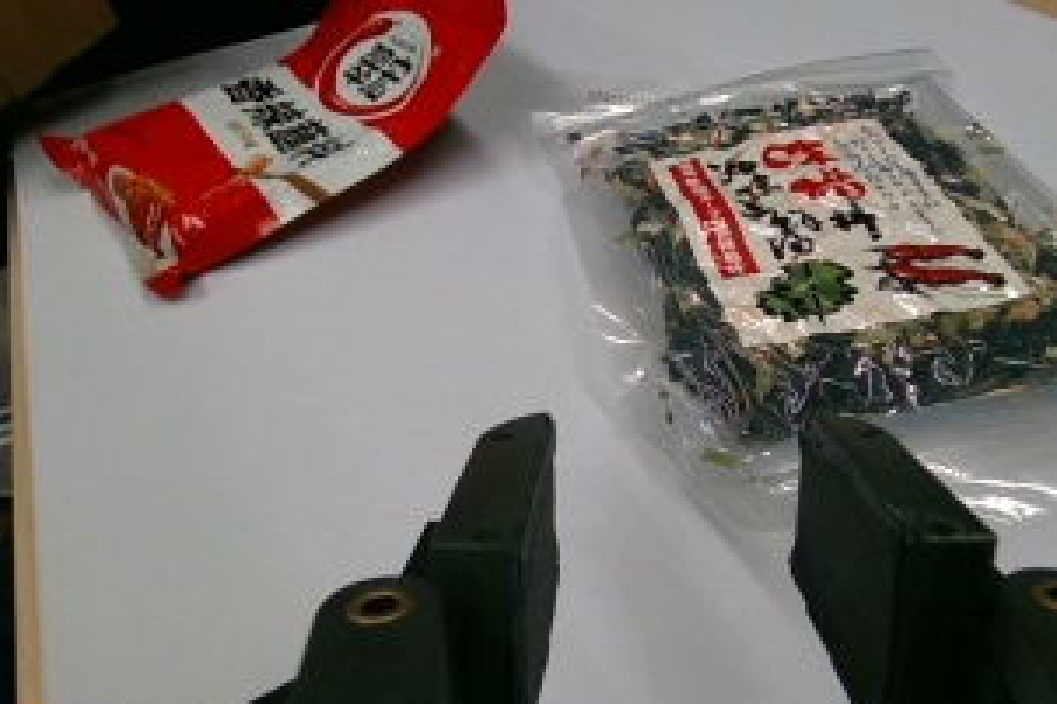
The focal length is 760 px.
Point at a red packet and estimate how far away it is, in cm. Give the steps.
Position in the image: (215, 166)
Edge pixels: (109, 216), (494, 40)
Span in pixels = sqrt((494 - 109)^2 + (216 - 40)^2) = 423 px
Physical span ≈ 18.8 cm
Distance = focal length * physical span / span in pixels = 760 * 18.8 / 423 = 33.8 cm
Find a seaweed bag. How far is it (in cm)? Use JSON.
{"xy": [841, 264], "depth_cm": 25.7}
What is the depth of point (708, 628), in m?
0.195
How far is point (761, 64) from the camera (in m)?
0.388
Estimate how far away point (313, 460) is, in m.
0.242
